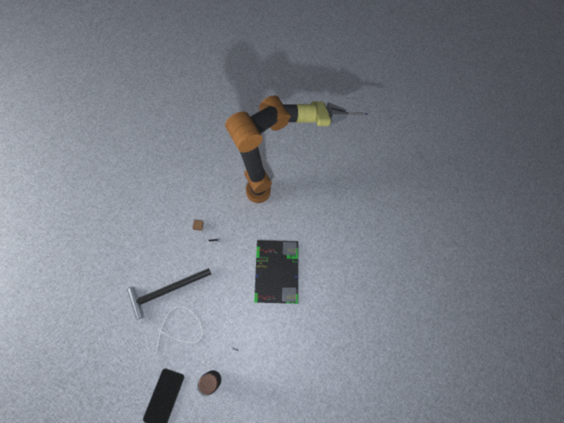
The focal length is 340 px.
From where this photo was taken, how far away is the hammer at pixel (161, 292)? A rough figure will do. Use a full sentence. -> The distance between the lens and the hammer at pixel (161, 292) is 1.2 m.
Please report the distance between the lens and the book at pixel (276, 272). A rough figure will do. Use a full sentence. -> The range from the camera to the book at pixel (276, 272) is 1.3 m.
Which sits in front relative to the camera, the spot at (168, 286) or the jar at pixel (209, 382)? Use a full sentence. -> In the depth comparison of the spot at (168, 286) and the jar at pixel (209, 382), the closer one is the jar at pixel (209, 382).
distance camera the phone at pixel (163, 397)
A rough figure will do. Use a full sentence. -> The phone at pixel (163, 397) has a depth from the camera of 1.1 m.
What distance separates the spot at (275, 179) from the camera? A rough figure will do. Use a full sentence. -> From the viewpoint of this photo, the spot at (275, 179) is 1.4 m away.
